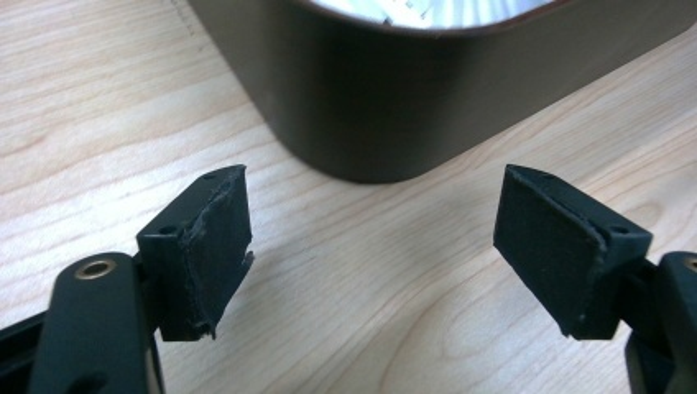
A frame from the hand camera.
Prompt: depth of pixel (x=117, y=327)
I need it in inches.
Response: 2.0 in or so.

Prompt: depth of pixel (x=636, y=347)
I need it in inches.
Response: 2.5 in or so.

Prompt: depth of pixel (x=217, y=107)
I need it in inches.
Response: 5.4 in or so.

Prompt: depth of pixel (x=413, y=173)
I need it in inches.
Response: 5.0 in or so.

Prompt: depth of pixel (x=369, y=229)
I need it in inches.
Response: 4.7 in or so.

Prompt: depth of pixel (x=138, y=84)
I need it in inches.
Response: 5.5 in or so.

